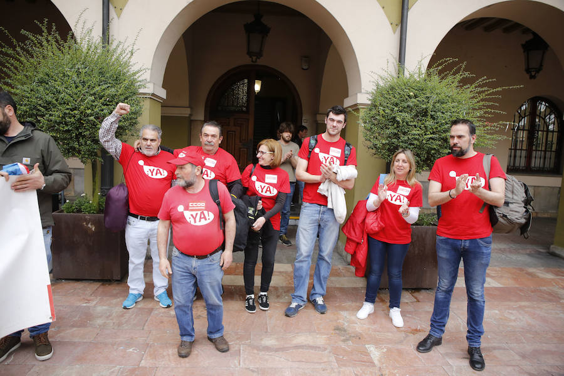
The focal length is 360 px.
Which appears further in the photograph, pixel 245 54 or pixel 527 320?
pixel 245 54

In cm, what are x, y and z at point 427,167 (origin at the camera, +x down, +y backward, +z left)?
(-24, -423, -169)

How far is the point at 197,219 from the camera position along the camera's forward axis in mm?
2676

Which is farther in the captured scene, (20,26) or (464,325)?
(20,26)

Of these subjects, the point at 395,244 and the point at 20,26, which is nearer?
the point at 395,244

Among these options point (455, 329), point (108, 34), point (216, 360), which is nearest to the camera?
point (216, 360)

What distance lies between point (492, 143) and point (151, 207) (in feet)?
12.6

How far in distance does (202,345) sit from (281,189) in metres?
1.54

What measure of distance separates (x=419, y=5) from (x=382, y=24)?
585 millimetres

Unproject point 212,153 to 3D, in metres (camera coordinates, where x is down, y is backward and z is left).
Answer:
(-0.33, -3.57, 0.68)

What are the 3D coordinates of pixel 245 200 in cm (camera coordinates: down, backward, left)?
(12, -345, 34)

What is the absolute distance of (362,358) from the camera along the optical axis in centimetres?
293

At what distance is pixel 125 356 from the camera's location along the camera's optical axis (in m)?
2.80

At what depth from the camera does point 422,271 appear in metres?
4.28

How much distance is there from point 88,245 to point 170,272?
1868 millimetres

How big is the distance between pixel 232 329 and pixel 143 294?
1.22 meters

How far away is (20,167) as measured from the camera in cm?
253

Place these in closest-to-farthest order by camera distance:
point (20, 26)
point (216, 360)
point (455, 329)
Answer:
point (216, 360) < point (455, 329) < point (20, 26)

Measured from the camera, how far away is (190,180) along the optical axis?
2621 millimetres

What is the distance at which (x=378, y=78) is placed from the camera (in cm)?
506

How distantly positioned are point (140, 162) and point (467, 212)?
2.94m

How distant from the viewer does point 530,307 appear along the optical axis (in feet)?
13.3

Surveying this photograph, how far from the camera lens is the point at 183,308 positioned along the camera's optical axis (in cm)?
283
